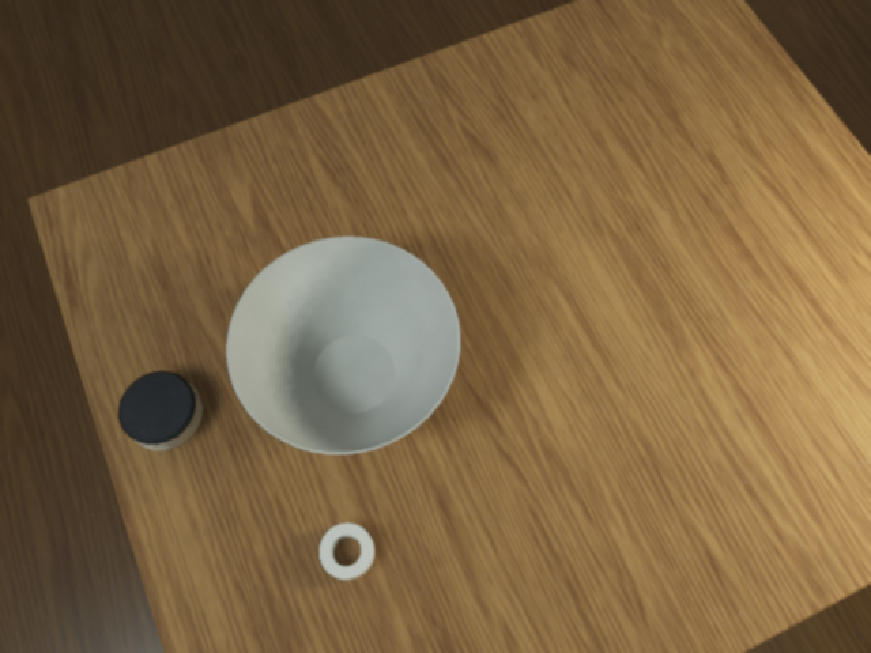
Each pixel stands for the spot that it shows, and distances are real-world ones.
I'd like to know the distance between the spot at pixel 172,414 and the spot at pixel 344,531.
~23 centimetres
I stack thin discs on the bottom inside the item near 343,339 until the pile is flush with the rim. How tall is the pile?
~11 centimetres
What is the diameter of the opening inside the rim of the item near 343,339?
~24 centimetres
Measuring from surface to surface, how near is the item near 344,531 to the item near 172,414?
~19 centimetres
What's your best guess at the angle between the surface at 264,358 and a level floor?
~57 degrees
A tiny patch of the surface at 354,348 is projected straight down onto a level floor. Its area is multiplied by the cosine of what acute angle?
~0 degrees
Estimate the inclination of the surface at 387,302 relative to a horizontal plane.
~55 degrees
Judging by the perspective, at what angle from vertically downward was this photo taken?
~22 degrees
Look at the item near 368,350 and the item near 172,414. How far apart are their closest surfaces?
~9 centimetres
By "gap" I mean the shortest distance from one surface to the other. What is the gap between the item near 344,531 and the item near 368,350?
~9 centimetres
